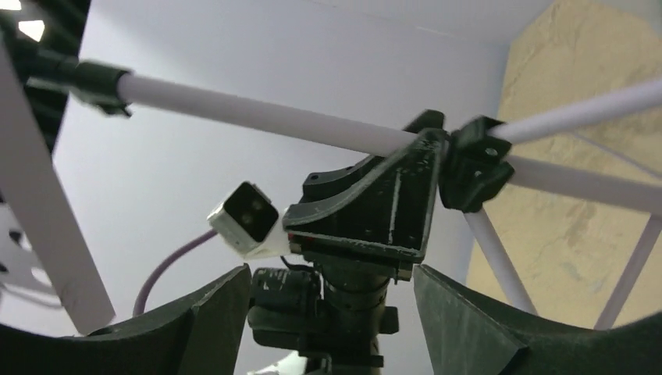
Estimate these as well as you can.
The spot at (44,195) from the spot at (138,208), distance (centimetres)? About 54.2 centimetres
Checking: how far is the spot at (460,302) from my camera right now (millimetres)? About 95 millimetres
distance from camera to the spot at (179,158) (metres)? About 0.721 metres
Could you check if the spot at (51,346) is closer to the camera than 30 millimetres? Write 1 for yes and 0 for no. 0
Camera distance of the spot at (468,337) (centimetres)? About 8.9 centimetres
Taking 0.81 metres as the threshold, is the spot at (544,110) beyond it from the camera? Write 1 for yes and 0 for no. 0
